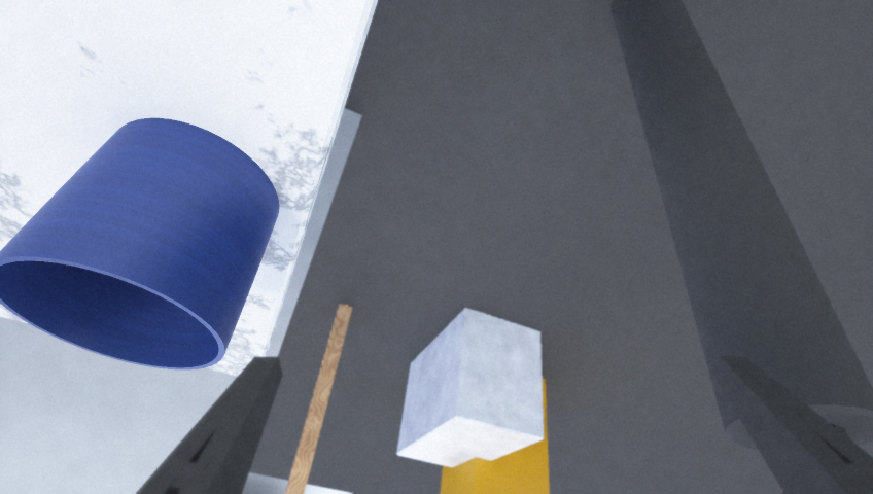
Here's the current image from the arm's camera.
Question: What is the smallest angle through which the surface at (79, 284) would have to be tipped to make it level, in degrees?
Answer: 88°

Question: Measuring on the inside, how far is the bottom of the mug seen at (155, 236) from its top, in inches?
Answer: 2.6 inches

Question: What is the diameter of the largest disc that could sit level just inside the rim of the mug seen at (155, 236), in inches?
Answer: 2.9 inches

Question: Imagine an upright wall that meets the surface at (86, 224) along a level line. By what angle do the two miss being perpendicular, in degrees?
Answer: 88°

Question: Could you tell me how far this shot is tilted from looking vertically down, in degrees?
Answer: 52°

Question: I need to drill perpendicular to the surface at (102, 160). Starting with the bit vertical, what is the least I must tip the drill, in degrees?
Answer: 88°

